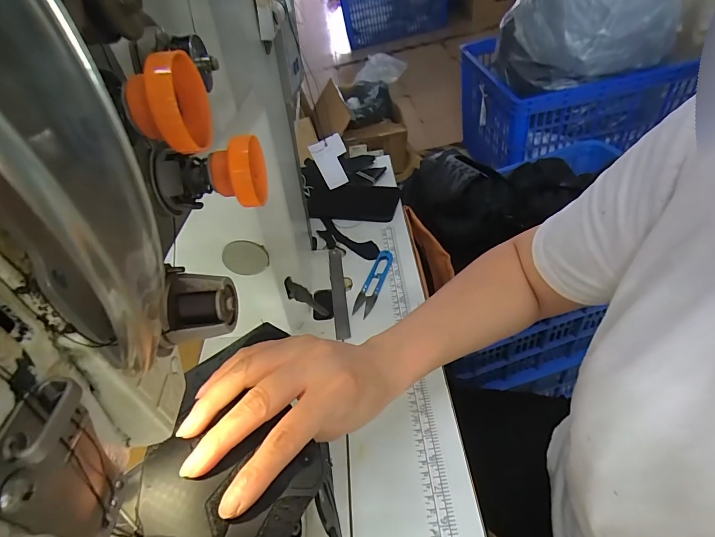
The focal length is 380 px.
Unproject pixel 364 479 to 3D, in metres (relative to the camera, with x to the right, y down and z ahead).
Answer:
(0.007, 0.201, 0.358)

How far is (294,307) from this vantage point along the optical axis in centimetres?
48.7

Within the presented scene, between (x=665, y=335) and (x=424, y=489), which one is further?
(x=424, y=489)

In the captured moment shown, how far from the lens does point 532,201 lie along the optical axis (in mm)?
726

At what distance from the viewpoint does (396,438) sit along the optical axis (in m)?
0.382

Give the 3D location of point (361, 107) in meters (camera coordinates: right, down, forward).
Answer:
(0.018, -0.711, 1.663)

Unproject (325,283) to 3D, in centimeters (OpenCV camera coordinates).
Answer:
(-4.7, 2.1, 54.3)

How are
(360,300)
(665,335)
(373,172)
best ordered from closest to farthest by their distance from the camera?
1. (665,335)
2. (360,300)
3. (373,172)

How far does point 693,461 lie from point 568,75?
1444 millimetres

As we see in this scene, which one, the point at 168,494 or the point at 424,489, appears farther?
the point at 424,489

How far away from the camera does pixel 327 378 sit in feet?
0.725

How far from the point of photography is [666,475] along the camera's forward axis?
214mm

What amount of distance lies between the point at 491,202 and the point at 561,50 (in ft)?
3.092

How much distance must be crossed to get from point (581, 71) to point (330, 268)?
126.0cm

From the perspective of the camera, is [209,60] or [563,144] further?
[563,144]

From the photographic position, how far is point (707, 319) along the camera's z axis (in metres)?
0.199

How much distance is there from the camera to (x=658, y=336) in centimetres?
22.3

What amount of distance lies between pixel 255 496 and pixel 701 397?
0.245m

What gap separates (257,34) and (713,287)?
0.355m

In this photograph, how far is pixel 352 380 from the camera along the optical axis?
22.8 cm

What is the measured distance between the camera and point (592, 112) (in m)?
1.376

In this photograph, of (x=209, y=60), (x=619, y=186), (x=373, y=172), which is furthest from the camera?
(x=373, y=172)

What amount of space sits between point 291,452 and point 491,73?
1.978 meters
